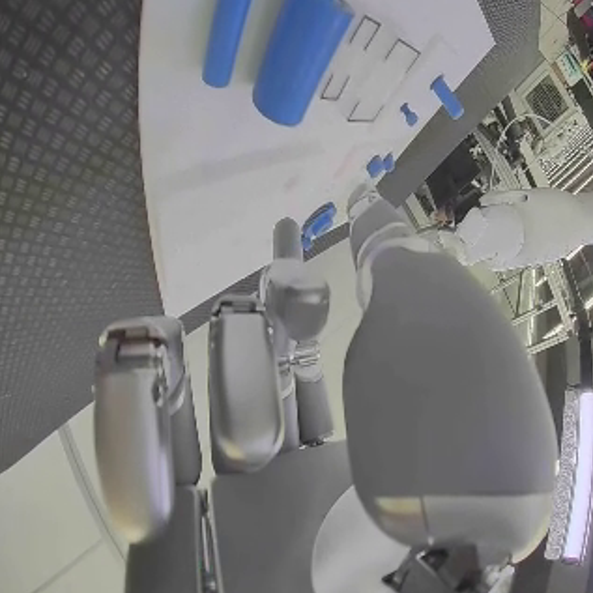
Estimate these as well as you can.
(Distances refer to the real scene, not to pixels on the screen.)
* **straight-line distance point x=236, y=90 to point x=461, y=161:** 1906 millimeters
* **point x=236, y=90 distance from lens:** 126 millimeters
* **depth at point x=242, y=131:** 155 millimeters
